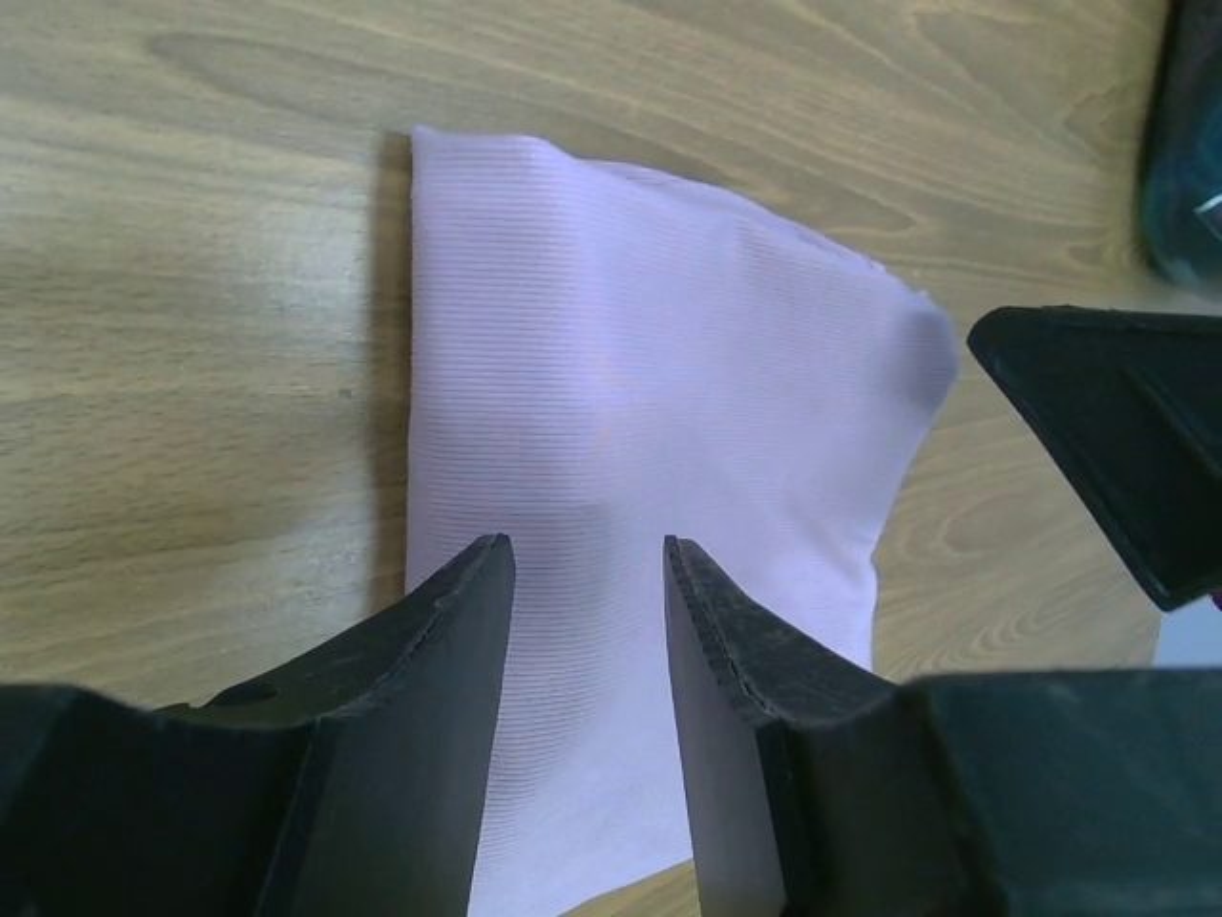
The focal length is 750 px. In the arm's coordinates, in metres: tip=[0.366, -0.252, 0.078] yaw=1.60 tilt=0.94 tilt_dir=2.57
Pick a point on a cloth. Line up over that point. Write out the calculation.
Cloth: pixel (652, 358)
Going straight down, the gripper lands at: (507, 522)
Gap right in the image ≈ 0.044 m
Gap up in the image ≈ 0.038 m
Image right, in the arm's axes = (cos(yaw), sin(yaw)) = (cos(1.60), sin(1.60)) = (-0.029, 1.000)
Image up, in the arm's axes = (-sin(yaw), cos(yaw)) = (-1.000, -0.029)
Move = gap right × image right + gap up × image up = 0.044 × (-0.029, 1.000) + 0.038 × (-1.000, -0.029) = (-0.039, 0.043) m
Goal = tip + move = (0.366, -0.252) + (-0.039, 0.043) = (0.327, -0.209) m
Distance to move = √((-0.039)² + 0.043²) = 0.058 m
Lined up already (within 0.02 m)? 0.058 ≥ 0.02, so no
